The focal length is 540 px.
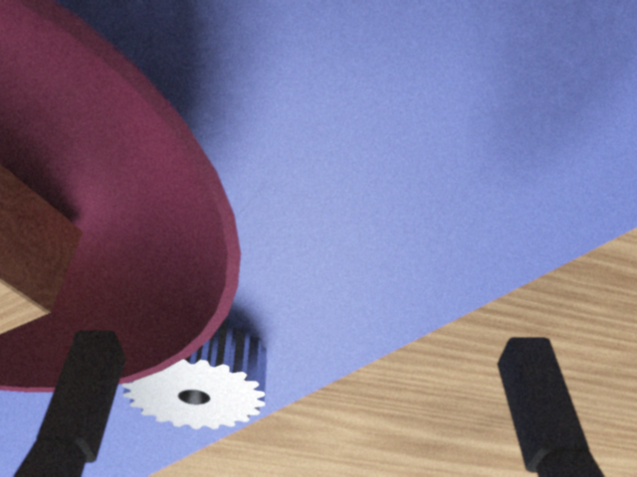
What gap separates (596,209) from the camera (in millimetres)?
158

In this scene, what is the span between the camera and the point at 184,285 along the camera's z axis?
0.478ft

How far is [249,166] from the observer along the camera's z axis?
0.145m

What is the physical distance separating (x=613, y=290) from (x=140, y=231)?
0.159 meters

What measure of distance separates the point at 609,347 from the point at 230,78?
18.0 cm

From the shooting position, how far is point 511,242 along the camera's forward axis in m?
0.168

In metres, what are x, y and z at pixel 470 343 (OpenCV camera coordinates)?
(0.059, 0.041, 0.212)

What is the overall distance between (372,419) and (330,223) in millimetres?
135

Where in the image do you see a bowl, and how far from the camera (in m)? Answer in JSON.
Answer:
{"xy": [72, 156], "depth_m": 0.136}

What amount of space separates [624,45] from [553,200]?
4.6 centimetres

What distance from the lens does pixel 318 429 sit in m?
0.265

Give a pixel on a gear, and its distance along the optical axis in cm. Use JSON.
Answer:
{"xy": [213, 373], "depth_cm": 18.4}

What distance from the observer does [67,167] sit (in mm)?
138

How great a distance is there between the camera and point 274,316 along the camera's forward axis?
0.193 meters

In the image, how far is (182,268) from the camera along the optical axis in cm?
14.5

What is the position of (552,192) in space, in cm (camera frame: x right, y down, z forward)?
(6.6, -1.3, 15.3)
